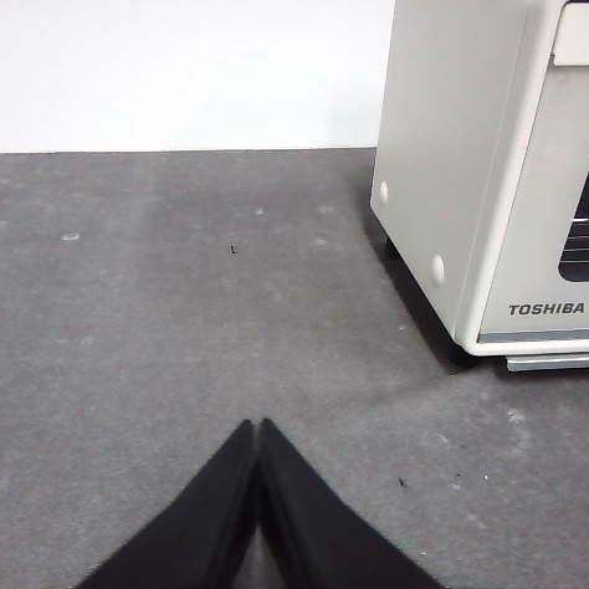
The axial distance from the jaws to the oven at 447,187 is 22 cm.
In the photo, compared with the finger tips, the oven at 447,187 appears higher.
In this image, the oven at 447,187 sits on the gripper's right.
